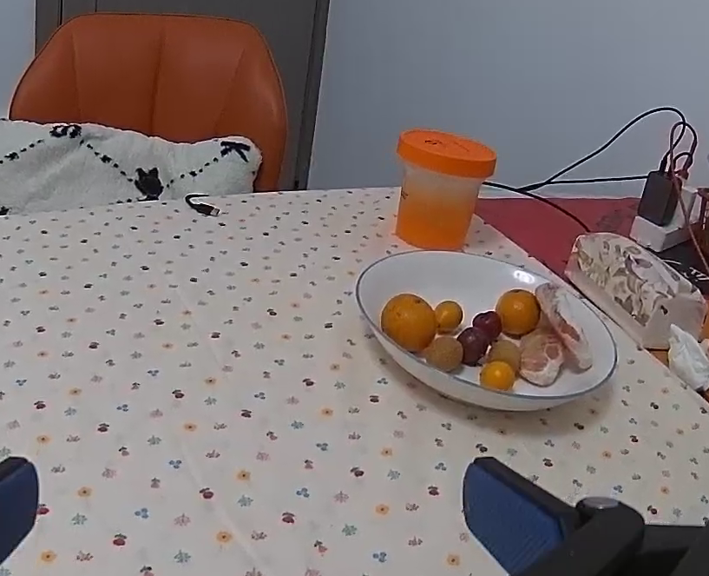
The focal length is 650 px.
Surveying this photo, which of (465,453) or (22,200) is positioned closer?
(465,453)

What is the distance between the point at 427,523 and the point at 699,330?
0.40 meters

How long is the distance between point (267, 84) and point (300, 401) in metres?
0.76

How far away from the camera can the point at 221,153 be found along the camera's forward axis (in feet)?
3.31

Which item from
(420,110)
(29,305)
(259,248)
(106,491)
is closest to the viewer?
(106,491)

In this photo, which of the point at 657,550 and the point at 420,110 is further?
the point at 420,110

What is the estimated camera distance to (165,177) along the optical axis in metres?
1.00

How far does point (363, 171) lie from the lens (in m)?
1.92

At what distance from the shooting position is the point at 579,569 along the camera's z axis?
0.255 ft

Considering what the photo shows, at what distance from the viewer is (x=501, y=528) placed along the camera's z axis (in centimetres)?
12.4

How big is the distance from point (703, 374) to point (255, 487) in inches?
15.48

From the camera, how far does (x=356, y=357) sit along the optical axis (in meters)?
0.48

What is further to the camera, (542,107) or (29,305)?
(542,107)

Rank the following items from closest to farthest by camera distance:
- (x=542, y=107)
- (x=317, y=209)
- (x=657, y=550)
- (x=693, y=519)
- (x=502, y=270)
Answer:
(x=657, y=550) < (x=693, y=519) < (x=502, y=270) < (x=317, y=209) < (x=542, y=107)

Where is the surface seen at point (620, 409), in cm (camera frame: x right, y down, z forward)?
(21.2, 9.3, 47.4)

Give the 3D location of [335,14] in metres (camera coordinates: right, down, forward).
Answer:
(-0.039, -0.867, 1.927)

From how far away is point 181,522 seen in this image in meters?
0.31

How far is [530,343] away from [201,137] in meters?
0.77

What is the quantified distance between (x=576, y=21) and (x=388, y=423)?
1064 mm

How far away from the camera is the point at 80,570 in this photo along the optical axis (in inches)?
10.60

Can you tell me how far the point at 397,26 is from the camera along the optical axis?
5.478 ft

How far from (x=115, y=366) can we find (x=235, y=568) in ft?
0.60

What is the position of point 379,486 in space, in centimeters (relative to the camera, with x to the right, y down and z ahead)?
(1.7, 11.4, 36.4)
